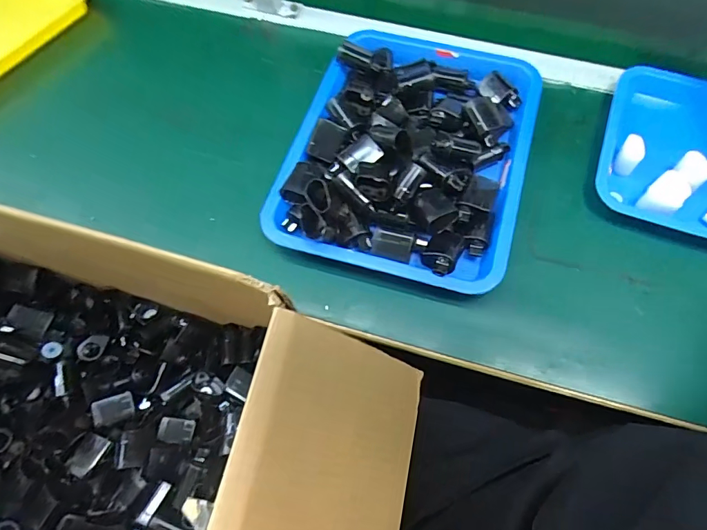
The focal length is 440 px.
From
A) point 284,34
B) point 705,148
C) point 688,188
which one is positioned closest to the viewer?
point 688,188

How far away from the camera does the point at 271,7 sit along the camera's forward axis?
641 millimetres

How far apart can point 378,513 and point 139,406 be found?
34.1cm

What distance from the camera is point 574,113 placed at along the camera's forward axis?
0.543 meters

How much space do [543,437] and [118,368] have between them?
51.4cm

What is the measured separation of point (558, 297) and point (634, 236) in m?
0.121

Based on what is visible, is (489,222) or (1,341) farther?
(1,341)

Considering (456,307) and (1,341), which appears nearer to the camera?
(456,307)

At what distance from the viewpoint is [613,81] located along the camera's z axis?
1.778 feet

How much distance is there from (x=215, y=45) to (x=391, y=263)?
18.57 inches

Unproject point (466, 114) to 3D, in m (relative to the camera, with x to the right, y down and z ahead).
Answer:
(0.135, -0.179, 0.509)

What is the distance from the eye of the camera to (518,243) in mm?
480

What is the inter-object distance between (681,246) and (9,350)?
30.16 inches

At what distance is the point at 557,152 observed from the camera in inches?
20.98

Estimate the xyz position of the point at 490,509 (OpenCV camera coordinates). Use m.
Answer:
(0.133, 0.236, 0.412)

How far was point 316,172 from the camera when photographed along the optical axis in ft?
1.621

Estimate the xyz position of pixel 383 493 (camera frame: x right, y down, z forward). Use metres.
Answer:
(0.028, 0.203, 0.389)

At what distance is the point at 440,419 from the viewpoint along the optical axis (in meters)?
0.507

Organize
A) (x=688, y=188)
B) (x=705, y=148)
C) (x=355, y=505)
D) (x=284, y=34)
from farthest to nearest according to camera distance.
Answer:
(x=284, y=34)
(x=705, y=148)
(x=688, y=188)
(x=355, y=505)

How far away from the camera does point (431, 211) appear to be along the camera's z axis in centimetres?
47.1

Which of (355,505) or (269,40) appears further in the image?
(269,40)

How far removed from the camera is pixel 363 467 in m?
0.373

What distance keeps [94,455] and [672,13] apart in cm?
156.8
